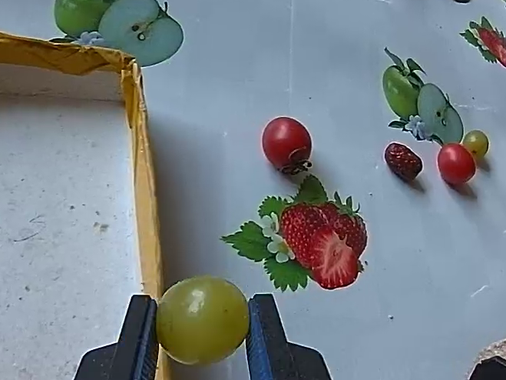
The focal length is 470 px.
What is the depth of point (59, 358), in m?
0.20
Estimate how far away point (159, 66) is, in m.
0.30
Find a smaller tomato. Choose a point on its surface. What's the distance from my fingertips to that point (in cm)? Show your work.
Where the fingertips would meet: pixel (199, 310), depth ≈ 13.1 cm
Smaller tomato: pixel (285, 138), depth ≈ 27.5 cm
Ahead = object depth − fingertip depth = 27.5 − 13.1 = 14.4 cm
Right of the fingertips ≈ 5.0 cm
Down from the fingertips ≈ -6.3 cm
Straight-line distance = √(ahead² + right² + down²) = √(14.4² + 5.0² + (-6.3)²) = 16.5 cm
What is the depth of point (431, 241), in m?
0.30
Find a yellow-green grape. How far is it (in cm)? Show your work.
Pixel: (204, 312)
Opposite edges: (202, 276), (202, 363)
Span in the image = 363 − 276 = 87 px
True span ≈ 2.1 cm
Depth = focal length × true span / span in the image = 470 × 2.1 / 87 = 11.3 cm
